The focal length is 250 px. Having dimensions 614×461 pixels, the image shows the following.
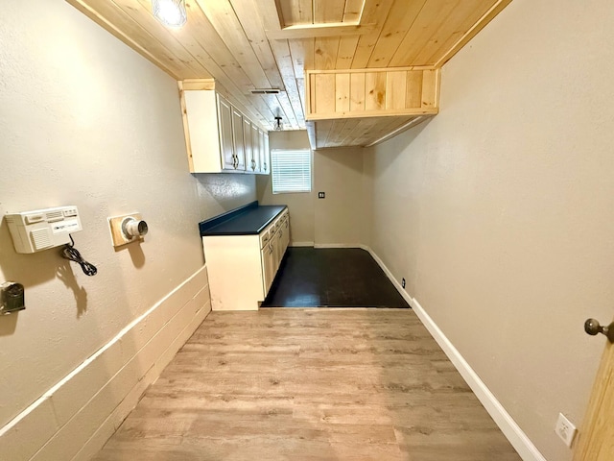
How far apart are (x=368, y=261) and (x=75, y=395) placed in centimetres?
367

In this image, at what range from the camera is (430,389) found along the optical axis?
1.61 m

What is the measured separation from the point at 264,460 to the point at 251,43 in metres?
2.39

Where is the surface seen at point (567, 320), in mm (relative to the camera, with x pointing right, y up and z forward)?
(1044, -359, 989)

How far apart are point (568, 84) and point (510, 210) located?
21.9 inches

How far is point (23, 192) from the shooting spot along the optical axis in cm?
100

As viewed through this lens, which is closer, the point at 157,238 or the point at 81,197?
the point at 81,197

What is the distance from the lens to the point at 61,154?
115cm

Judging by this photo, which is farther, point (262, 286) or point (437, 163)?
point (262, 286)

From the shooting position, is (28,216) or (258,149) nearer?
(28,216)

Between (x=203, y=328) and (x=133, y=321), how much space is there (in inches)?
33.5

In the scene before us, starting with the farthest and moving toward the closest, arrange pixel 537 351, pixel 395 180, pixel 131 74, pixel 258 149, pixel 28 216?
pixel 258 149 → pixel 395 180 → pixel 131 74 → pixel 537 351 → pixel 28 216

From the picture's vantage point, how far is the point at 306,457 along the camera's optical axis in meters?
1.23

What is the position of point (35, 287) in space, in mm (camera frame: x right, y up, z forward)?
(-1132, -238, 1031)

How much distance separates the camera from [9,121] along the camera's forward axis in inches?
37.5

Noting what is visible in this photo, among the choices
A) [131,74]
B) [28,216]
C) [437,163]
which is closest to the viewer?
[28,216]

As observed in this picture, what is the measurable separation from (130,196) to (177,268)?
742 millimetres

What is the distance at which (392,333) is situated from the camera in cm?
218

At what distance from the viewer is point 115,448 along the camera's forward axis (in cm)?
130

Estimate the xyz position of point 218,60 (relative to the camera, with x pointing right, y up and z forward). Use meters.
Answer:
(-0.66, 1.26, 1.83)

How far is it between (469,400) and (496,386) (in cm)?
22

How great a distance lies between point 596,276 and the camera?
884 mm

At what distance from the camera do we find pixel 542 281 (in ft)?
3.60
